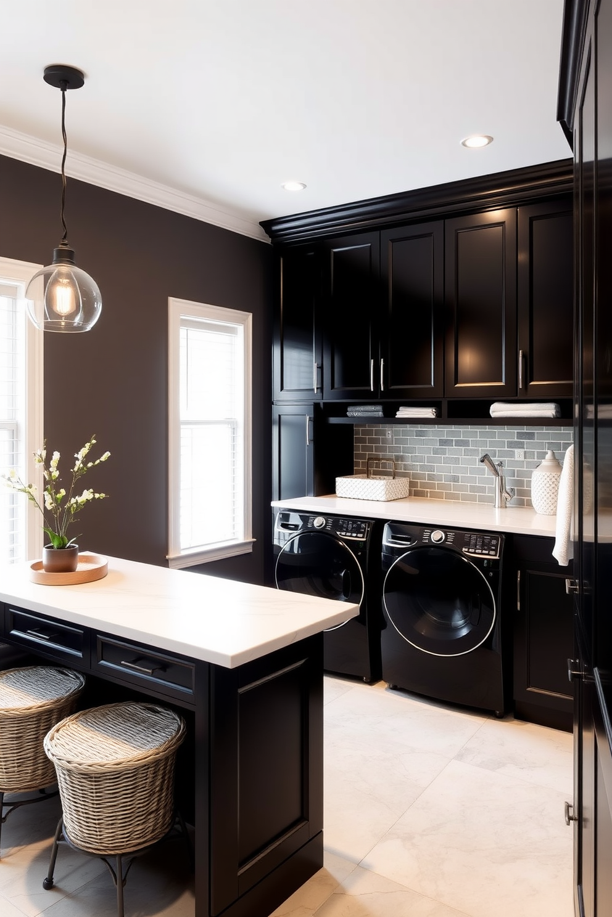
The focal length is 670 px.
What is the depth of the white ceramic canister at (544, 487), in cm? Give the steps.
Opposite edges: (549, 450), (541, 514)
True span ≈ 35.2 cm
Span in the image = sqrt((549 - 541)^2 + (514 - 450)^2) = 64 px
Depth = focal length * true span / span in the image = 670 * 35.2 / 64 = 368.5 cm
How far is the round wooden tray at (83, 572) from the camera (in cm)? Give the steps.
Opposite edges: (29, 577), (108, 563)
True span ≈ 28.9 cm
Span in the image = sqrt((108 - 29)^2 + (577 - 563)^2) = 80 px
Depth = focal length * true span / span in the image = 670 * 28.9 / 80 = 242.0 cm
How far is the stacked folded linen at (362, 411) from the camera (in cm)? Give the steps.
Opposite edges: (346, 411), (383, 411)
True span ≈ 23.0 cm
Span in the image = 383 - 346 = 37 px
Depth = focal length * true span / span in the image = 670 * 23.0 / 37 = 416.5 cm
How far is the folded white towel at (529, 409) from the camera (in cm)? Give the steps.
Opposite edges: (489, 410), (560, 410)
True span ≈ 37.9 cm
Span in the image = 560 - 489 = 71 px
Depth = focal length * true span / span in the image = 670 * 37.9 / 71 = 357.6 cm
